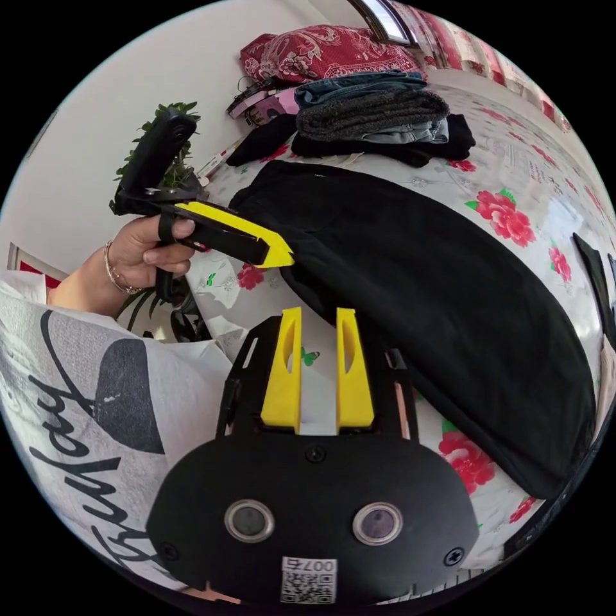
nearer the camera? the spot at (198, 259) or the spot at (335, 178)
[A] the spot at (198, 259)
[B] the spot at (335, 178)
B
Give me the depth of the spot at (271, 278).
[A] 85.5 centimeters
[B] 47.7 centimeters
B
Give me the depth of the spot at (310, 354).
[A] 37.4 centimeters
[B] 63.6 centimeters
A
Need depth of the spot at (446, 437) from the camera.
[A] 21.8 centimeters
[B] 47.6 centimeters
A
